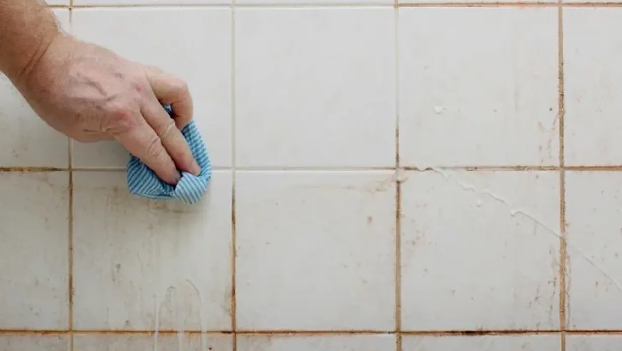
Would a 3 cm slot accommodate the blue striped cloth located at [187, 181] widthwise?
Answer: no
How wide is the white ceramic tile located at [478, 86], so I know how far to open the claw in centimeters?
Answer: 15.0 cm
